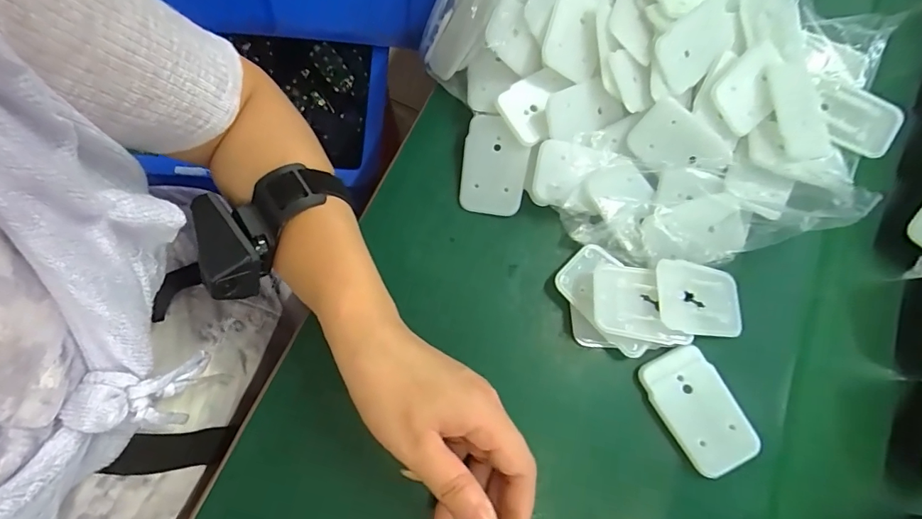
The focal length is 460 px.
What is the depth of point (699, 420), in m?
0.271
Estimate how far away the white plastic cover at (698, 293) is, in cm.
28.7
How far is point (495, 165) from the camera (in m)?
0.318
